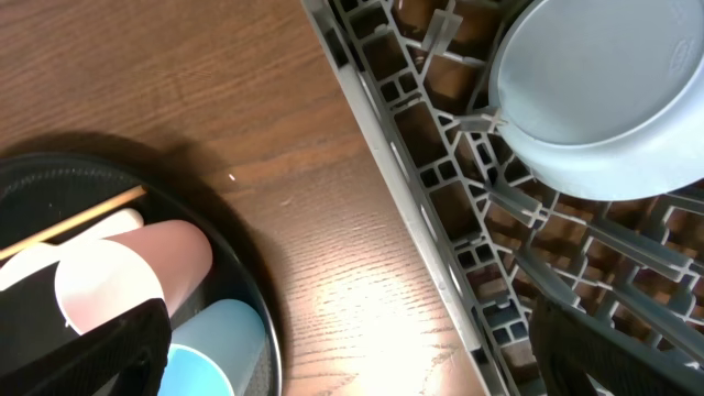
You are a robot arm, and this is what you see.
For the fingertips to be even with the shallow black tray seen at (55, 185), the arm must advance 21 cm.
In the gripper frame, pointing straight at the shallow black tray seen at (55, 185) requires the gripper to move down.
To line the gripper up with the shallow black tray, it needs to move 26 cm to the left.
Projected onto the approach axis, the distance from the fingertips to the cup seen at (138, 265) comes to 12 cm.
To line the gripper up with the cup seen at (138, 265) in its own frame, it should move 14 cm to the left and 6 cm down.
